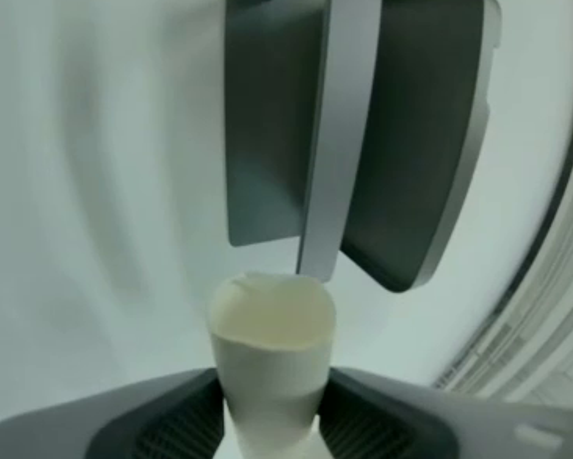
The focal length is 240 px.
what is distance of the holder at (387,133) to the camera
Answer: The depth is 0.123 m.
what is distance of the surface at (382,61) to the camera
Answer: The depth is 0.114 m.
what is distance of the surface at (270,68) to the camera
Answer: The depth is 0.123 m.
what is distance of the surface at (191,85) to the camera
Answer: The depth is 0.110 m.
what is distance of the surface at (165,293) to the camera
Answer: The depth is 0.149 m.
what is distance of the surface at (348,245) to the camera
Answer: The depth is 0.163 m.
